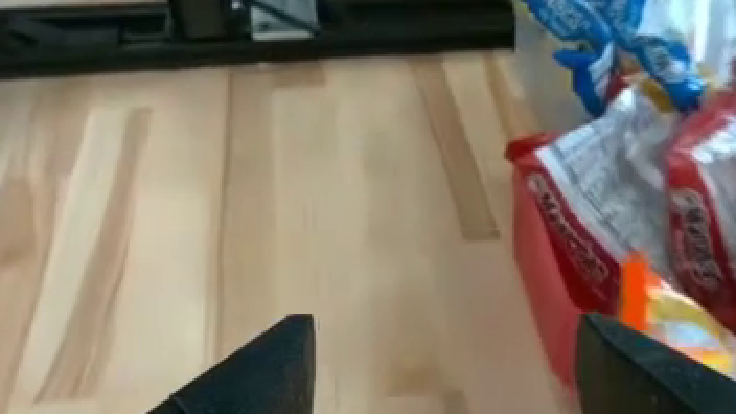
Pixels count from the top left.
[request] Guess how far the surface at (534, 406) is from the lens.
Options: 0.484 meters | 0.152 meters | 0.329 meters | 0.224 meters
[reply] 0.329 meters
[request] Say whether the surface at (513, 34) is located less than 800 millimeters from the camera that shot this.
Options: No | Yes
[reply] Yes
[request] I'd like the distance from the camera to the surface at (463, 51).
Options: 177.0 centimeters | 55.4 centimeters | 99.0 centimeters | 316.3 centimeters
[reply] 55.4 centimeters
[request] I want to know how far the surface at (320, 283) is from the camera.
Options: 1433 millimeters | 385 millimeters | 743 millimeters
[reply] 385 millimeters
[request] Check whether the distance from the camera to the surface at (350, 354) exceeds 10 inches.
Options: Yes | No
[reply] Yes
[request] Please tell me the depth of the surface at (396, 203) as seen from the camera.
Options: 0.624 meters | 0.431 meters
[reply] 0.431 meters
